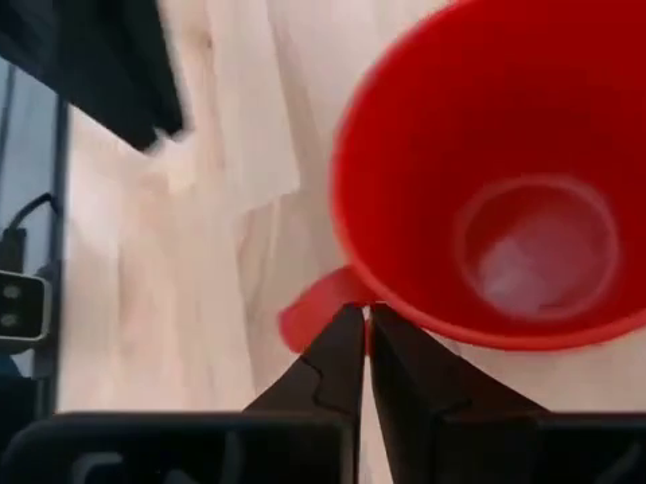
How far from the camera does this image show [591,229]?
143 mm

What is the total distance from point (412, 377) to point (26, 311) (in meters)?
0.288

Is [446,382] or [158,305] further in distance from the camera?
[158,305]

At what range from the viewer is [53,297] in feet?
0.967

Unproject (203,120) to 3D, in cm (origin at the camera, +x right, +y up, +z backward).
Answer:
(-7.6, 7.8, -28.1)

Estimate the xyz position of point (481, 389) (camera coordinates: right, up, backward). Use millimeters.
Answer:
(24, -22, -64)

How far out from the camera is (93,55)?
121 millimetres

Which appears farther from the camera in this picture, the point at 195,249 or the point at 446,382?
the point at 195,249

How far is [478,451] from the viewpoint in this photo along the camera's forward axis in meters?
0.048

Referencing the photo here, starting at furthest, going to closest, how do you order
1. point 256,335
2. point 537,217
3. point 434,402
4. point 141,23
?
point 256,335
point 537,217
point 141,23
point 434,402

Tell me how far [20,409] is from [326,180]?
25.3 cm

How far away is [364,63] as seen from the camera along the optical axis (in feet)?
0.764

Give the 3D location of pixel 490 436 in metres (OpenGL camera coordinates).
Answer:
(0.018, -0.021, -0.046)

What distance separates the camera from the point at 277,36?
0.270 metres

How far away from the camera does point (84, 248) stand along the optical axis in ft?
0.997

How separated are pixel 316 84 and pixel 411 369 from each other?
0.205 m

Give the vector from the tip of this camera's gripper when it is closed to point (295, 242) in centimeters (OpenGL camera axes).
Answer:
(-2.6, 1.9, -11.3)

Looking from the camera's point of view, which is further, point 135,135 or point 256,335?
point 256,335

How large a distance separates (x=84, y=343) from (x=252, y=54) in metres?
0.212

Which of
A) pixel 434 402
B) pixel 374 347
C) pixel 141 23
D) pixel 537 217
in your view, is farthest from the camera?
pixel 537 217

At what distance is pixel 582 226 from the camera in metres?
0.144

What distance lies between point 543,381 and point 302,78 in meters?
0.195

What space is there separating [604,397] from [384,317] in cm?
10.3

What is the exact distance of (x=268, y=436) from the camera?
1.40 inches

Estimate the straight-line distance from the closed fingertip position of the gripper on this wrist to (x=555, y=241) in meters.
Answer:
0.079

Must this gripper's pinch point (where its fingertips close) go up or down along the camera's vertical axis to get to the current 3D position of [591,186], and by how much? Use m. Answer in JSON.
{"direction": "up", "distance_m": 0.038}

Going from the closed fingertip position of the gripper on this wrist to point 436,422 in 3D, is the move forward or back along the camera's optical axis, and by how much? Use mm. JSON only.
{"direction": "back", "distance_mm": 49}
